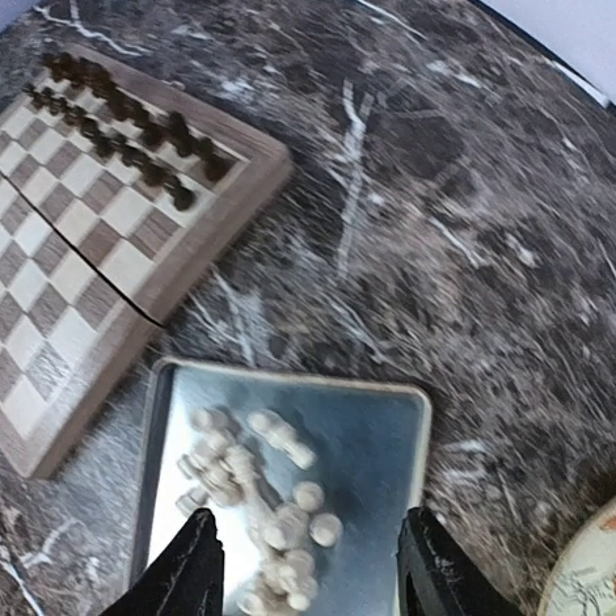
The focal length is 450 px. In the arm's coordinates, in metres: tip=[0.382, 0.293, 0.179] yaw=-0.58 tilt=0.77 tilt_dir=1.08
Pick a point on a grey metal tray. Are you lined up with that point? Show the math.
Grey metal tray: at (366, 429)
Where the gripper would land, going straight down: (337, 480)
Gap right in the image ≈ 0.017 m
Gap up in the image ≈ 0.030 m
Image right, in the arm's axes = (cos(yaw), sin(yaw)) = (cos(-0.58), sin(-0.58)) = (0.836, -0.548)
Image up, in the arm's axes = (-sin(yaw), cos(yaw)) = (0.548, 0.836)
Move = gap right × image right + gap up × image up = 0.017 × (0.836, -0.548) + 0.030 × (0.548, 0.836) = (0.031, 0.016) m
New position = tip + move = (0.382, 0.293) + (0.031, 0.016) = (0.413, 0.309) m
Distance to move = √(0.031² + 0.016²) = 0.035 m
Lined up (within 0.02 m)? 0.035 ≥ 0.02, so no
